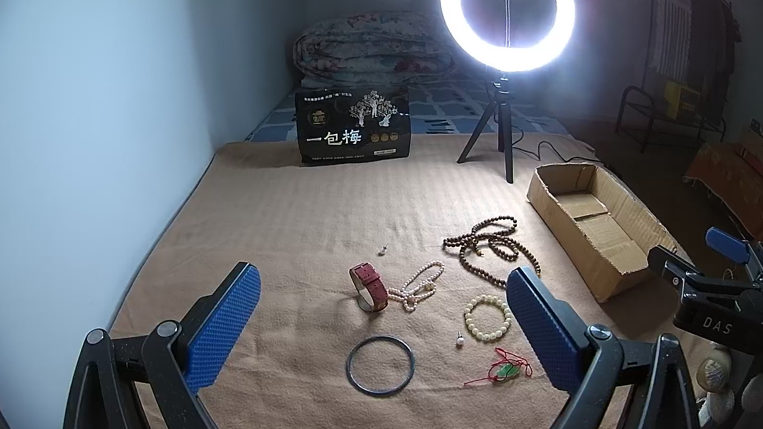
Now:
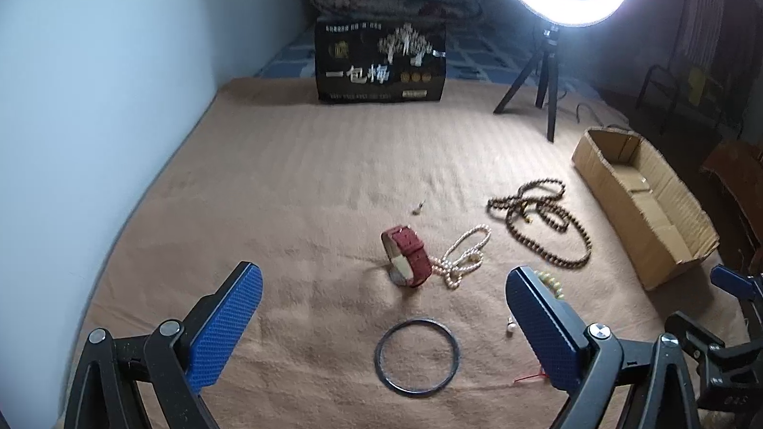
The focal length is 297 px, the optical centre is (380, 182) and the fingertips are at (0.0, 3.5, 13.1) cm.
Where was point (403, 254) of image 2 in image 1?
[363, 284]
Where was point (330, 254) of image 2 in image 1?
[311, 289]
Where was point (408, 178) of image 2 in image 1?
[376, 226]
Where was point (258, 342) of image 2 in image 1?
[254, 357]
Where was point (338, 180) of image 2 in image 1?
[318, 230]
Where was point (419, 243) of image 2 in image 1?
[376, 275]
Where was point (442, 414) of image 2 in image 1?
[401, 411]
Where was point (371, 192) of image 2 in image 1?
[345, 239]
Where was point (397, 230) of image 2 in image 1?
[359, 266]
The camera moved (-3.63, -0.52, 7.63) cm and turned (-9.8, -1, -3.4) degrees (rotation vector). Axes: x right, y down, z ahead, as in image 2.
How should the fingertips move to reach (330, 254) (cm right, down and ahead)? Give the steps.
In image 1: (311, 289)
Lens distortion: too large to triangulate
Depth by eye ≈ 29.1 cm
Right of the camera ≈ -5.1 cm
Down from the camera ≈ 7.3 cm
From the fingertips = (right, down, depth) - fingertips = (-5.1, 7.3, 29.1) - (0.0, 3.5, 13.1) = (-5.1, 3.8, 16.0) cm
Between the fingers? no
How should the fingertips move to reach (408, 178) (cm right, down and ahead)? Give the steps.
In image 1: (376, 226)
Lens distortion: small
With the camera's turn undone = (376, 226) rotated by (9.8, 1, 3.4) degrees = (380, 175)
Parallax in x = 380 - 408 = -28 px
Pixels from centre = 380 - 380 = 0 px
Depth = (focal length × move right - pixels from centre × move ahead) / parallax = (297 × (-3.63) - 0 × 7.63) / (-28) = (-1078.11 - 0) / (-28) = -1078.11 / (-28) = 38.5 cm
Right of the camera = (x - centre x) × depth / focal length = (408 - 380) × 38.5 / 297 = 3.6 cm
Down from the camera = (y - centre y) × depth / focal length = (178 - 182) × 38.5 / 297 = -0.5 cm
From the fingertips = (right, down, depth) - fingertips = (3.6, -0.5, 38.5) - (0.0, 3.5, 13.1) = (3.6, -4.0, 25.4) cm
Between the fingers? no
